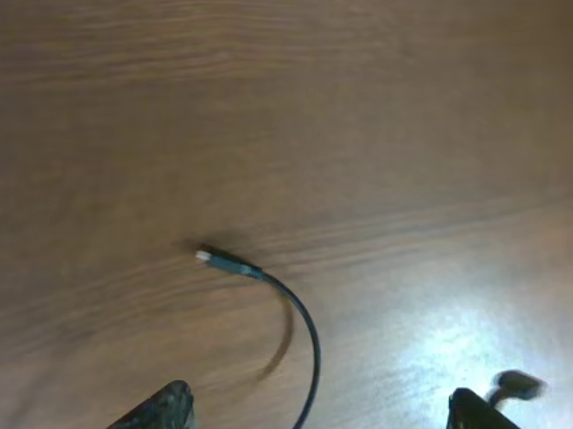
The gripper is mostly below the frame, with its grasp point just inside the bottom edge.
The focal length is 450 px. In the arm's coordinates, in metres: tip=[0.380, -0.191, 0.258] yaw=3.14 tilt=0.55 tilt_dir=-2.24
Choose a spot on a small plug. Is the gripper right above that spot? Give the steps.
Small plug: at (208, 258)
Where the gripper would land: (203, 280)
Offset right in the picture ~ 0.004 m
Offset up in the picture ~ 0.017 m
Picture right, in the arm's axes = (cos(yaw), sin(yaw)) = (cos(3.14), sin(3.14)) = (-1.000, 0.002)
Picture up, in the arm's axes = (-sin(yaw), cos(yaw)) = (-0.002, -1.000)
Move = offset right * picture right + offset up * picture up = 0.004 * (-1.000, 0.002) + 0.017 * (-0.002, -1.000) = (-0.004, -0.017) m
Target = tip + move = (0.380, -0.191) + (-0.004, -0.017) = (0.376, -0.208) m
Length of the move = sqrt((-0.004)**2 + (-0.017)**2) = 0.017 m
Lined up (within 0.02 m)? 0.017 < 0.02, so yes
